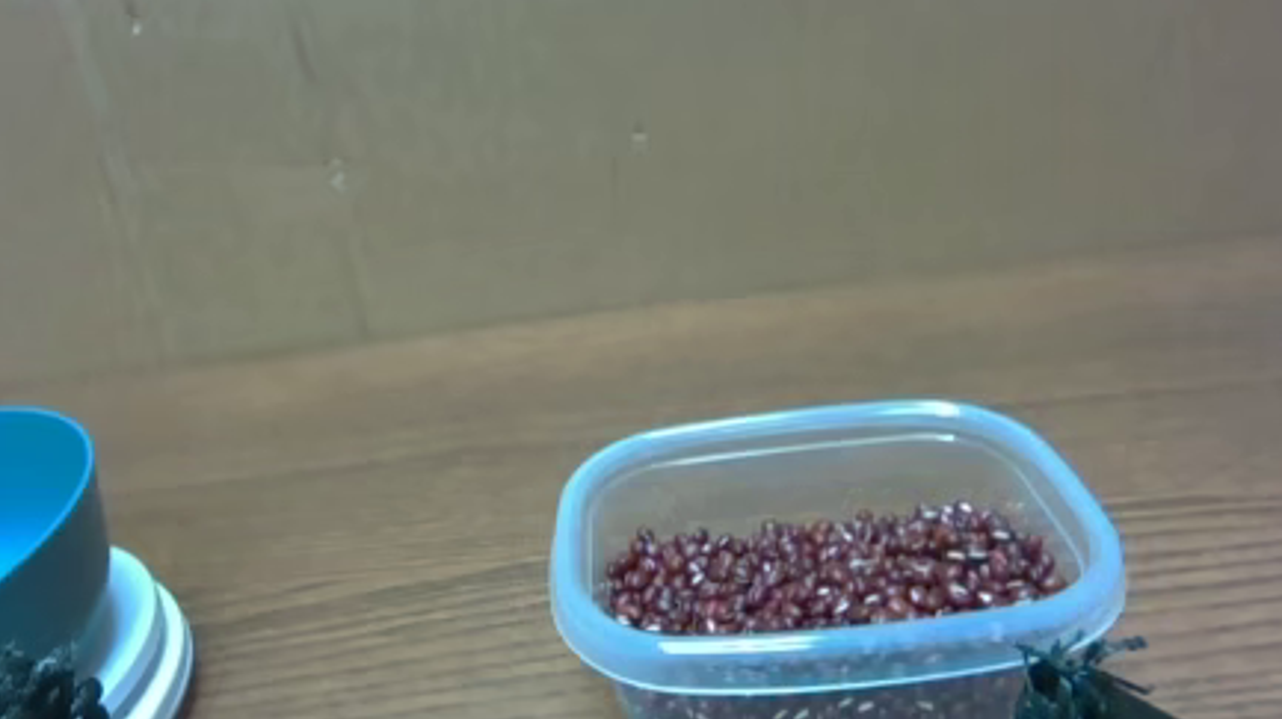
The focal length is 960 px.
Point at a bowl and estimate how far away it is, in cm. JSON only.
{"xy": [868, 702], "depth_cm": 25.7}
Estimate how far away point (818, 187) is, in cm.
59.8
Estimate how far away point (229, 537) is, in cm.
46.5
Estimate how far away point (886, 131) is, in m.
0.582
